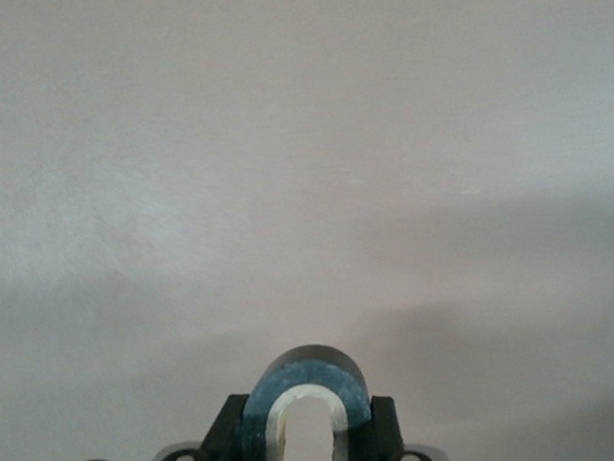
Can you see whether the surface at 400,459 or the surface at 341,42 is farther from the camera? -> the surface at 341,42
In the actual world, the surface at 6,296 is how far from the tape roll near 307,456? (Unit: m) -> 0.182 m
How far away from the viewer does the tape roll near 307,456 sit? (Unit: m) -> 0.246 m
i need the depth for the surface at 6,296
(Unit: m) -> 0.265 m
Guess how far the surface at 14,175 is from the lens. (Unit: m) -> 0.264 m
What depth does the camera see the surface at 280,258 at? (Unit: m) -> 0.249 m
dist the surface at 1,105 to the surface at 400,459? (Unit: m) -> 0.266 m
